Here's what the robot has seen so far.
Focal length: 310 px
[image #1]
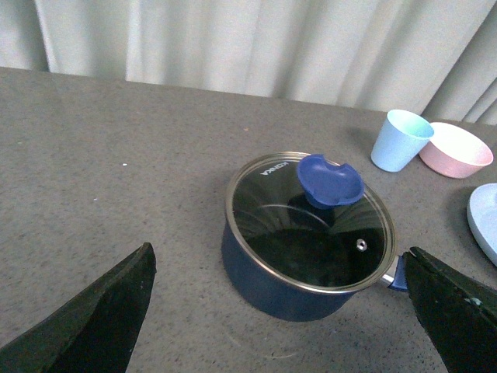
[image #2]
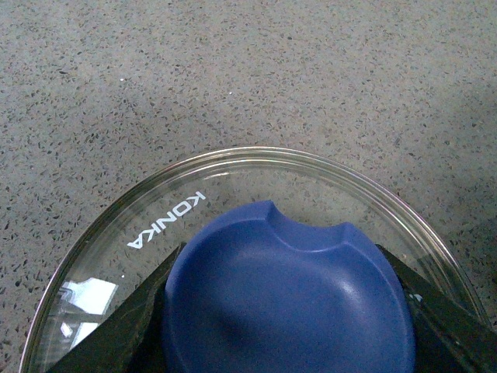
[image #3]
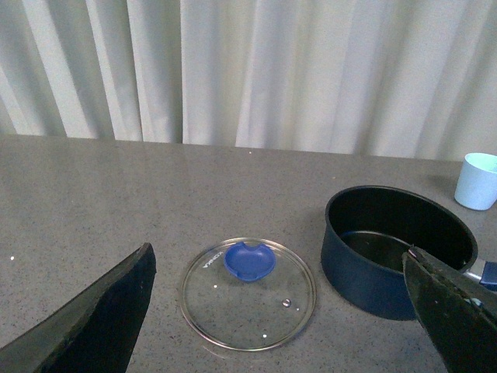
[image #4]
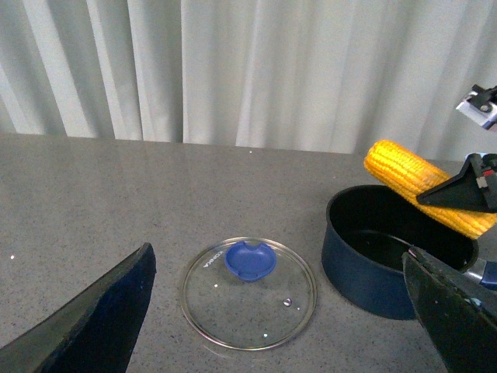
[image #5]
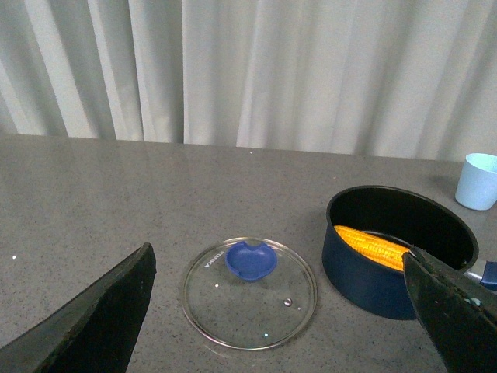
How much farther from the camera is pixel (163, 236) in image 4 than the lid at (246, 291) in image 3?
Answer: 3.5 in.
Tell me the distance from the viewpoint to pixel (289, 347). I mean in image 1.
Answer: 11.6 in.
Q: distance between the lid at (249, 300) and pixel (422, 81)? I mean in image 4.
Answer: 22.0 in.
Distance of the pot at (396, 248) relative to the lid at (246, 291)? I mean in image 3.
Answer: 9.3 in.
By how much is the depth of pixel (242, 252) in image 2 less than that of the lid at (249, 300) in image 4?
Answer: 11.5 in.
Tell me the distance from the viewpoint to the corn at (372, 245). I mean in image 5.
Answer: 14.6 in.
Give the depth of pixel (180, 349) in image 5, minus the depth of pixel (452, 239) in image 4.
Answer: -2.7 in.
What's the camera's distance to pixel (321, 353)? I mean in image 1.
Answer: 11.7 in.
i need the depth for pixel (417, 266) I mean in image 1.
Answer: 3.7 in.
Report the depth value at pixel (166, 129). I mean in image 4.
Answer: 29.4 in.
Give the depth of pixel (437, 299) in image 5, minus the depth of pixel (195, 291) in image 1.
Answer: -9.1 in.
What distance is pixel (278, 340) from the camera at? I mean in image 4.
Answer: 13.0 in.
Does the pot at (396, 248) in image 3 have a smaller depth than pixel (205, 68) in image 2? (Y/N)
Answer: N.
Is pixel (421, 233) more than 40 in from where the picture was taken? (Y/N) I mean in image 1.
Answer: N.
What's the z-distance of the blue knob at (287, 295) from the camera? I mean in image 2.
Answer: 3.2 in.
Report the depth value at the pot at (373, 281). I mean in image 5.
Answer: 13.2 in.
